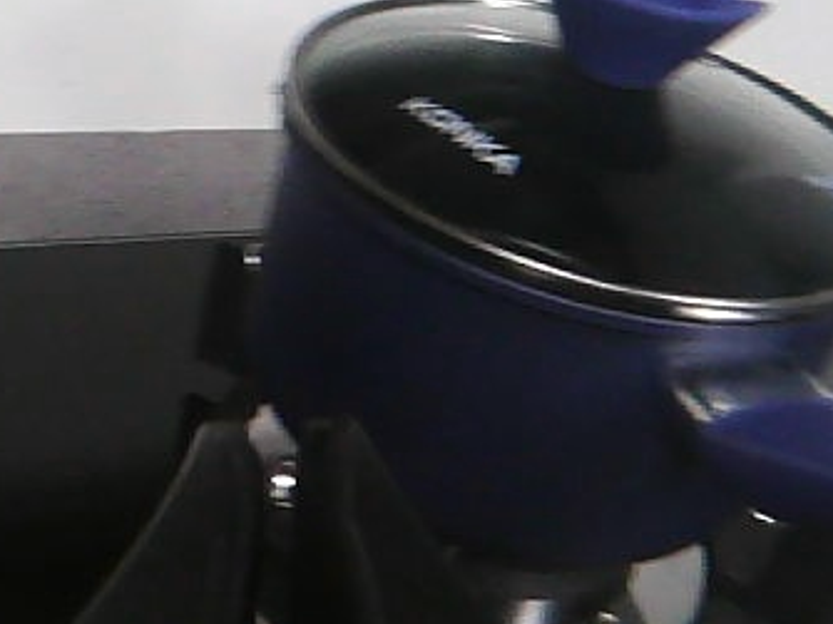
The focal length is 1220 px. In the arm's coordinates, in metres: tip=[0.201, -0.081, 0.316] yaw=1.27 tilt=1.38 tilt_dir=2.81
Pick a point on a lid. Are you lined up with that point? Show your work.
Lid: at (396, 100)
Spot straight below the gripper: below the picture
Gap right in the picture: about 0.041 m
Gap up in the picture: about 0.193 m
Picture right, in the arm's axes = (cos(yaw), sin(yaw)) = (cos(1.27), sin(1.27)) = (0.296, 0.955)
Picture up, in the arm's axes = (-sin(yaw), cos(yaw)) = (-0.955, 0.296)
Move = gap right * picture right + gap up * picture up = 0.041 * (0.296, 0.955) + 0.193 * (-0.955, 0.296) = (-0.172, 0.096) m
Target = tip + move = (0.201, -0.081) + (-0.172, 0.096) = (0.029, 0.015) m
Length of the move = sqrt((-0.172)^2 + 0.096^2) = 0.197 m
Lined up (within 0.02 m)? 0.197 >= 0.02, so no
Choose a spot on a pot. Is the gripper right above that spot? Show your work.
Pot: at (573, 252)
Spot straight below the gripper: below the picture
Gap right in the picture: about 0.073 m
Gap up in the picture: about 0.132 m
Picture right, in the arm's axes = (cos(yaw), sin(yaw)) = (cos(1.27), sin(1.27)) = (0.296, 0.955)
Picture up, in the arm's axes = (-sin(yaw), cos(yaw)) = (-0.955, 0.296)
Move = gap right * picture right + gap up * picture up = 0.073 * (0.296, 0.955) + 0.132 * (-0.955, 0.296) = (-0.104, 0.109) m
Target = tip + move = (0.201, -0.081) + (-0.104, 0.109) = (0.097, 0.028) m
Length of the move = sqrt((-0.104)^2 + 0.109^2) = 0.151 m
Lined up (within 0.02 m)? 0.151 >= 0.02, so no
